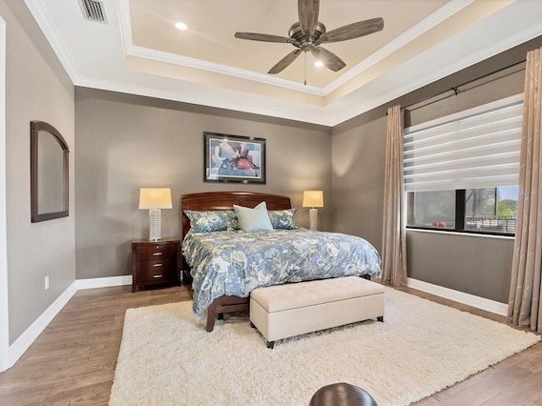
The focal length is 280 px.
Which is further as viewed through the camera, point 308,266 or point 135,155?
point 135,155

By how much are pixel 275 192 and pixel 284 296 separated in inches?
118

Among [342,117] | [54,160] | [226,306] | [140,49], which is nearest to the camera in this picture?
[226,306]

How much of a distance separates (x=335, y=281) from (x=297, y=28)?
2417mm

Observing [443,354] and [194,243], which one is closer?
[443,354]

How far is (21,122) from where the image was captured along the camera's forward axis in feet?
7.55

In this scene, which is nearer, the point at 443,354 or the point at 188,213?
the point at 443,354

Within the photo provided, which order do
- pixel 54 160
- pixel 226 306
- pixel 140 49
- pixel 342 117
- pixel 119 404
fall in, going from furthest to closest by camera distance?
pixel 342 117 → pixel 140 49 → pixel 54 160 → pixel 226 306 → pixel 119 404

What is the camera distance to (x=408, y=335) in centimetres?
235

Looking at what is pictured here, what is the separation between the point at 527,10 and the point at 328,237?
2.70 metres

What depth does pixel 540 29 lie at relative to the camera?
2533mm

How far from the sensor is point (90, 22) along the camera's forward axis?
2742 mm

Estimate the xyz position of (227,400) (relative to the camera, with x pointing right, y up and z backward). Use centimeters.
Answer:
(-24, -113, -161)

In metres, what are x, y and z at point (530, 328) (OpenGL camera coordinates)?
(2.37, -1.15, -2.48)

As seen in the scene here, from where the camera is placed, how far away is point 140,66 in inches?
150

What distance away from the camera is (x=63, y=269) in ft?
11.1

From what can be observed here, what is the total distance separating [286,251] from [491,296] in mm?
2303

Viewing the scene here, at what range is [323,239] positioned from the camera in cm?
300

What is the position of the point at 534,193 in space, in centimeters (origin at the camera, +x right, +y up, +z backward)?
(242, 8, -248)

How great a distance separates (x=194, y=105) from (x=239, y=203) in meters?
1.74

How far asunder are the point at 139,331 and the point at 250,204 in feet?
8.74

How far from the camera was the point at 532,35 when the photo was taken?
2.60 m

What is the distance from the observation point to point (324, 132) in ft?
18.4
